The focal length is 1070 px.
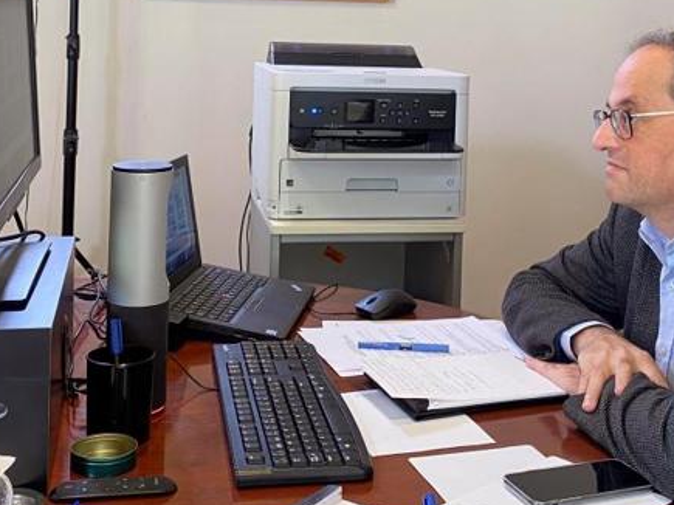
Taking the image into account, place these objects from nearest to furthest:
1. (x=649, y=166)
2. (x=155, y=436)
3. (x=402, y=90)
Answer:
(x=155, y=436), (x=649, y=166), (x=402, y=90)

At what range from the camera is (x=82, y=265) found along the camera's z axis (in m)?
1.99

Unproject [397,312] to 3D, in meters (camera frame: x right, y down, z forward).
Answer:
(0.11, 0.11, 1.91)

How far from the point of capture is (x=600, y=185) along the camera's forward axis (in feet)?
11.2

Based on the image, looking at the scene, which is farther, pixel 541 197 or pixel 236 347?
pixel 541 197

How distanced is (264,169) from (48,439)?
1.50m

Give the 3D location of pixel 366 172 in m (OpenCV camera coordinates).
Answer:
(0.07, -0.19, 2.52)

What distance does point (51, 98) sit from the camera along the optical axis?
3.02 meters

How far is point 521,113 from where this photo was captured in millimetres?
3288

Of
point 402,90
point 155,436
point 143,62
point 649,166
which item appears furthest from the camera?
point 143,62

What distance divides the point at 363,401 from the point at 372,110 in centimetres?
117

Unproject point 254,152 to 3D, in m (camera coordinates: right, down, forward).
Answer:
(-0.21, -0.25, 2.73)

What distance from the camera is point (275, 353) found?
156cm

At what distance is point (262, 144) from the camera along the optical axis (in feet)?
8.42

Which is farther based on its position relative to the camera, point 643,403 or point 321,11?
point 321,11

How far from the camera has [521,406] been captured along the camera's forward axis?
57.3 inches

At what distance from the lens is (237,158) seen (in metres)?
3.15

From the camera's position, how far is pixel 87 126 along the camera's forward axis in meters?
3.06

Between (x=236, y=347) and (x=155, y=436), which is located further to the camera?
(x=236, y=347)

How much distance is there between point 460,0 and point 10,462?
8.23 feet

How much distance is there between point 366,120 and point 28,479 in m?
1.51

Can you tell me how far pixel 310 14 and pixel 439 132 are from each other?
775 millimetres

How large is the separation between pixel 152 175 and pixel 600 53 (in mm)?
2304
